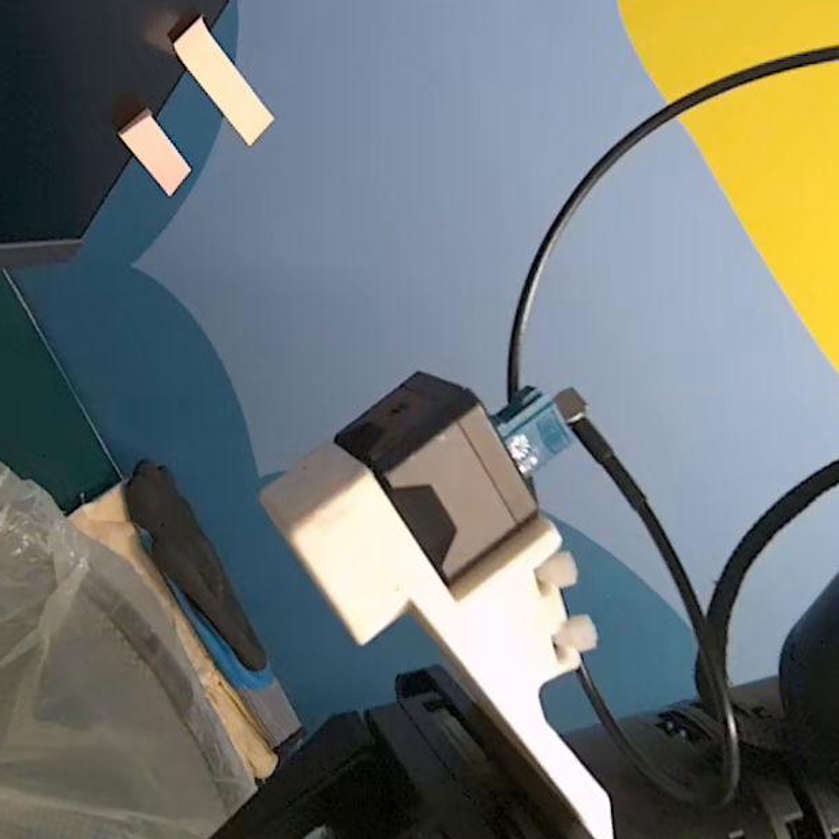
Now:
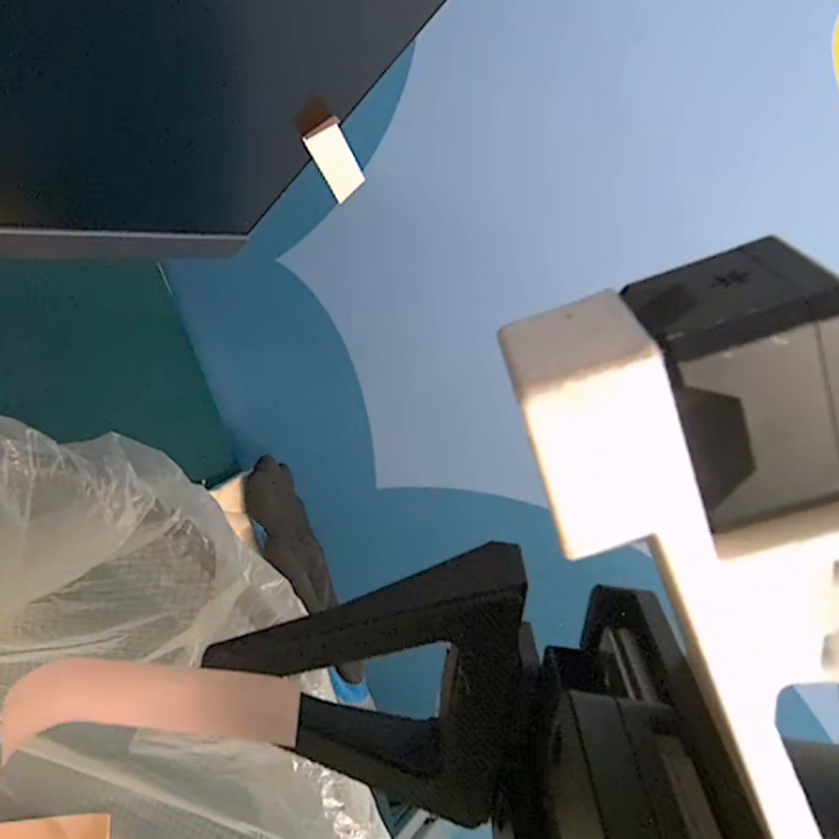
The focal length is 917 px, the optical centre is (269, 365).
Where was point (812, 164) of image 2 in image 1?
[608, 107]
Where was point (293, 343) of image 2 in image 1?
[159, 344]
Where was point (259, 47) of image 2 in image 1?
[54, 43]
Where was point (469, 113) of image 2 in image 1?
[300, 97]
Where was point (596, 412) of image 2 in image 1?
moved
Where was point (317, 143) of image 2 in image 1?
[137, 137]
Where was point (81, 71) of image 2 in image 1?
out of view
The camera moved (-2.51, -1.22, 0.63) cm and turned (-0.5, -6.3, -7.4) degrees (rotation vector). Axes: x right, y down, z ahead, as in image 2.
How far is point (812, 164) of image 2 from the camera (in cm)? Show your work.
Same point in image 1: (608, 107)
Lens distortion: small, but non-square pixels can throw off triangulation
Estimated depth ≈ 59.9 cm
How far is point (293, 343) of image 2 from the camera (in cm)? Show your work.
Same point in image 1: (159, 344)
Lens distortion: small
With the camera's turn undone = (159, 344) rotated by (0.5, 6.3, 7.4) degrees = (264, 329)
Disparity in x = 264 − 293 = -29 px
Pixels from centre = 264 − 269 = -5 px
Depth = (focal length × move right − pixels from centre × move ahead) / disparity = (917 × (-2.51) − (-5) × 0.63) / (-29) = (-2301.67 − (-3.15)) / (-29) = -2298.52 / (-29) = 79.3 cm
